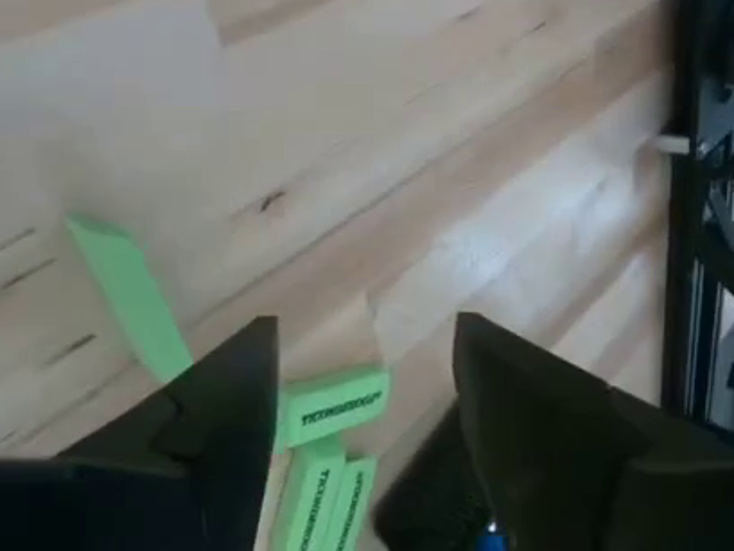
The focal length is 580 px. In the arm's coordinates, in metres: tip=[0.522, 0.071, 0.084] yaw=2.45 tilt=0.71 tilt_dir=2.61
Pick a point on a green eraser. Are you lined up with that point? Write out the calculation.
Green eraser: at (113, 257)
Spot straight below the gripper: (159, 242)
Error right in the image ~ -0.016 m
Error up in the image ~ -0.001 m
Image right, in the arm's axes = (cos(yaw), sin(yaw)) = (cos(2.45), sin(2.45)) = (-0.770, 0.638)
Image up, in the arm's axes = (-sin(yaw), cos(yaw)) = (-0.638, -0.770)
Move = error right * image right + error up * image up = -0.016 * (-0.770, 0.638) + (-0.001) * (-0.638, -0.770) = (0.013, -0.009) m
Target = tip + move = (0.522, 0.071) + (0.013, -0.009) = (0.535, 0.062) m
Distance to move = sqrt(0.013**2 + (-0.009)**2) = 0.016 m
Lined up (within 0.02 m)? 0.016 < 0.02, so yes
